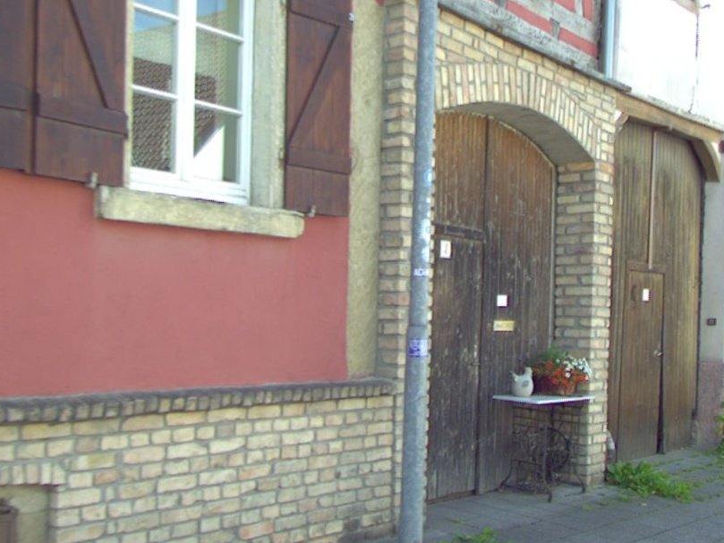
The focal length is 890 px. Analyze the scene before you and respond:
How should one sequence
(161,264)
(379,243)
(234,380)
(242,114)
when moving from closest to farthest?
(161,264), (234,380), (242,114), (379,243)

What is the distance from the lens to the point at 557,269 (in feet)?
26.1

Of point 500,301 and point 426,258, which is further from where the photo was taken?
point 500,301

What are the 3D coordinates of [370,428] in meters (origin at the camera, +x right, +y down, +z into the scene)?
(0.05, 0.92, 5.39)

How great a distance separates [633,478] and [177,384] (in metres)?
4.88

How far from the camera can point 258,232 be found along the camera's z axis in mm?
4797

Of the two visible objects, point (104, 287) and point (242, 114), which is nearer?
point (104, 287)

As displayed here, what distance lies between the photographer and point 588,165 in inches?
306

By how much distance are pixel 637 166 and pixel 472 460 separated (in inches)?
151

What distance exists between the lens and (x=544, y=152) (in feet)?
25.6

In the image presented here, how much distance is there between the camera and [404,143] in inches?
223

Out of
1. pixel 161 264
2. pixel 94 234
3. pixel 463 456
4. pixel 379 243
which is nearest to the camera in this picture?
pixel 94 234

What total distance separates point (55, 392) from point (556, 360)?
15.3 feet

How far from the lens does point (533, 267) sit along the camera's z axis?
7.64 m

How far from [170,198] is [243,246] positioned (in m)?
0.59

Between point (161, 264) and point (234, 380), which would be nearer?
point (161, 264)

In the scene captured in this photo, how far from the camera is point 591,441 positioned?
7640 millimetres

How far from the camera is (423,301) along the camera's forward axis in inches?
228

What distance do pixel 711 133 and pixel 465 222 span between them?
15.8 feet

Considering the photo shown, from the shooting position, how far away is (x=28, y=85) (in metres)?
3.71

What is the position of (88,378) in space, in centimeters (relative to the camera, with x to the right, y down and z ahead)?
(-126, 48, 397)

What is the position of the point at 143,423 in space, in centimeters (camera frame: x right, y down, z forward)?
(-103, 69, 408)

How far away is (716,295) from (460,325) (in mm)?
5133
